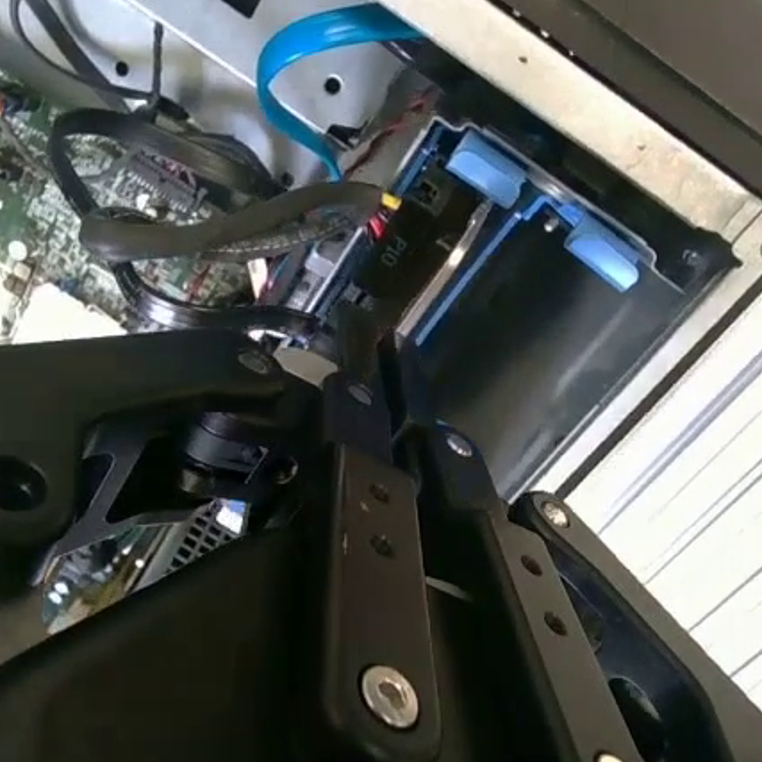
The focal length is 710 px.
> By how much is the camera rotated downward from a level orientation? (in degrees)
67
